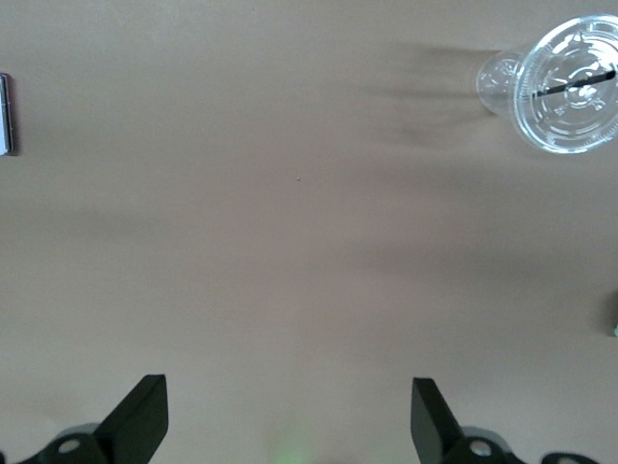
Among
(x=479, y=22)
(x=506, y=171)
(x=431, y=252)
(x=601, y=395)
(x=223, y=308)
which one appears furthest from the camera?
(x=601, y=395)

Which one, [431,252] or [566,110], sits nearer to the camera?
[566,110]

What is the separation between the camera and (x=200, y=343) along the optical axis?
57.0 cm

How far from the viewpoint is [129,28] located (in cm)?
42.9

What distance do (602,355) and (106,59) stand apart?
2.368ft

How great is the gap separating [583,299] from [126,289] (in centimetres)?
59.3

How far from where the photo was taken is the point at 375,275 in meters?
0.522

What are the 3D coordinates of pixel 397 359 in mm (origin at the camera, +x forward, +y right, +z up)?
(569, 123, -176)

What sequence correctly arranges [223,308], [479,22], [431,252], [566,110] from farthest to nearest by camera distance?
[223,308] → [431,252] → [479,22] → [566,110]

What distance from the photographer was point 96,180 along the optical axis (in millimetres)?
489

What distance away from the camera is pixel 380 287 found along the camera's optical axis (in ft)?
1.737

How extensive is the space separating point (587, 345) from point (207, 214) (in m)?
0.534

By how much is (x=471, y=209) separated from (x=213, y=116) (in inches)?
12.34

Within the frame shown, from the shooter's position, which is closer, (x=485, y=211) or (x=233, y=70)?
(x=233, y=70)

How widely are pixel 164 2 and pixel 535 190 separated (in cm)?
45.1

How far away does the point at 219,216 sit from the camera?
50.1cm

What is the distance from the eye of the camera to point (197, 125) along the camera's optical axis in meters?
0.462

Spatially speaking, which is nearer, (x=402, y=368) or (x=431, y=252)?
(x=431, y=252)

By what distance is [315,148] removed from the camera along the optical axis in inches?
18.38

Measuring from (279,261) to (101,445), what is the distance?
1.334ft

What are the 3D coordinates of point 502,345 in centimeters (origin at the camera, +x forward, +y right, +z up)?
(55.7, 26.4, -15.5)

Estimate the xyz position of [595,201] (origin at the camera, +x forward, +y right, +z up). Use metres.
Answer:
(0.480, 0.340, 0.036)

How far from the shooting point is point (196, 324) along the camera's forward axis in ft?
1.831
